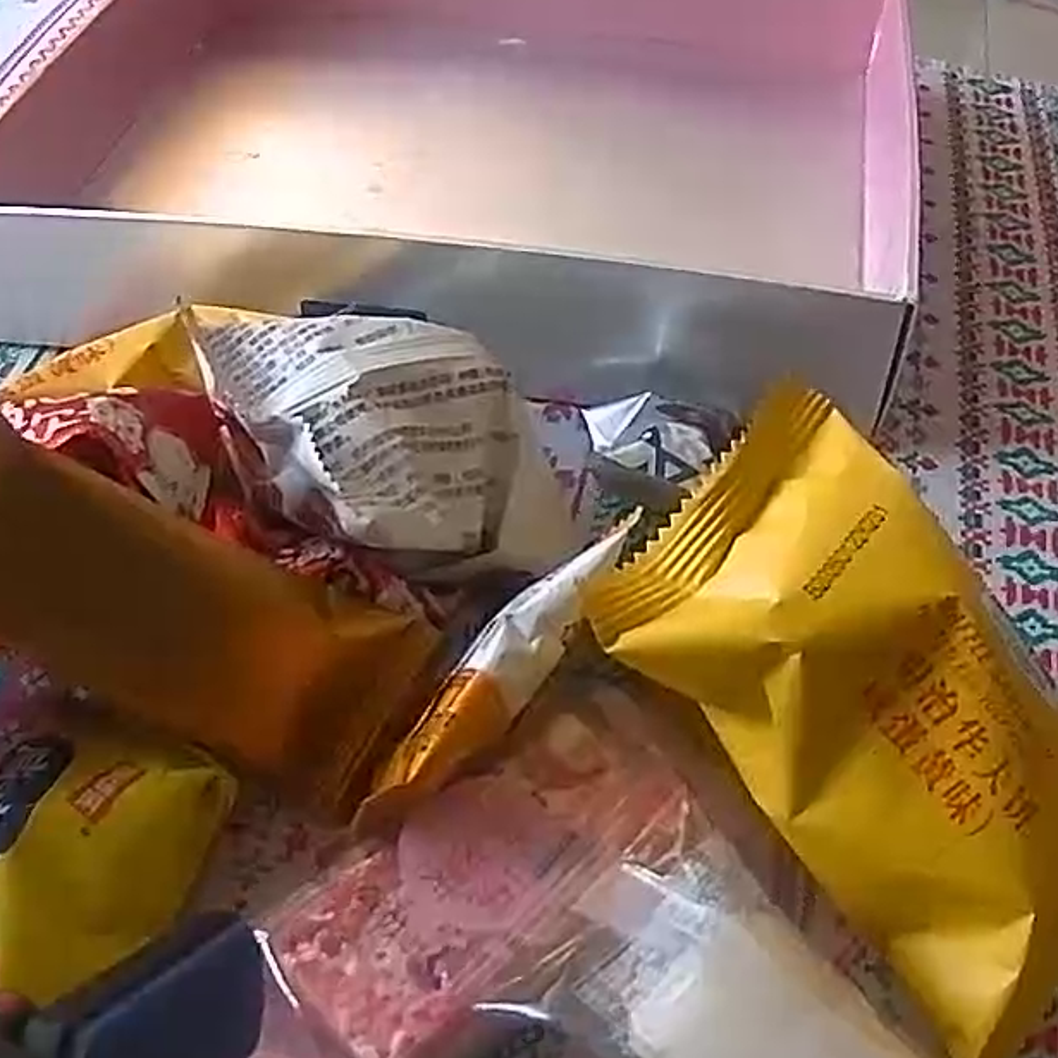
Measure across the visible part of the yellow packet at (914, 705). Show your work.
Real size ≈ 5.0 cm
Edges: (774, 823), (1007, 628)
Size in the image = √((1007 - 774)² + (823 - 628)²) = 304 px
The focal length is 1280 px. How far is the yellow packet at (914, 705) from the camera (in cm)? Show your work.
Depth = focal length × real size / size in the image = 1280 × 5.0 / 304 = 21.1 cm
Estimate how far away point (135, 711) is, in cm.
20.7
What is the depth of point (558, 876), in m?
0.207
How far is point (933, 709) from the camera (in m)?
0.204
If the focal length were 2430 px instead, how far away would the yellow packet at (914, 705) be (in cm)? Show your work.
Depth = focal length × real size / size in the image = 2430 × 5.0 / 304 = 40.0 cm
